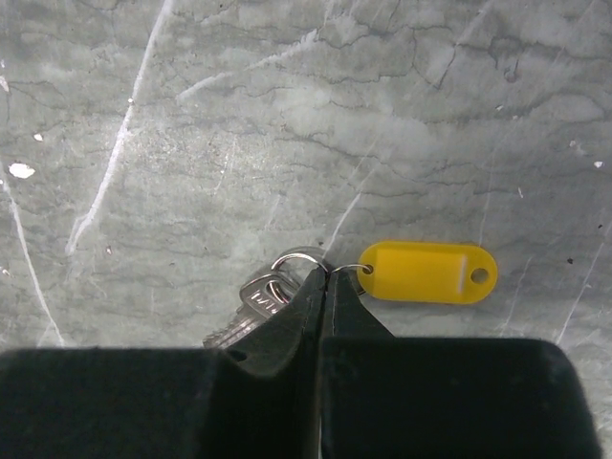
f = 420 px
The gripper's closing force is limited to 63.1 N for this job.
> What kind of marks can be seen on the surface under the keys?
Pale scratches and dark cracks
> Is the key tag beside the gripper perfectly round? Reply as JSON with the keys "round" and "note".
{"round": false, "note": "The tag is not round; it is an elongated rectangle with rounded corners."}
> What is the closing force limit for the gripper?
63.1 N
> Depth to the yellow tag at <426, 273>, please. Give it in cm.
Approximately 14.1 centimetres
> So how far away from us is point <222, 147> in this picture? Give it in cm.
Approximately 13.6 centimetres
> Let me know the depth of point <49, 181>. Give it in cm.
Approximately 15.0 centimetres
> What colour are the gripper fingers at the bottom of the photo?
Black
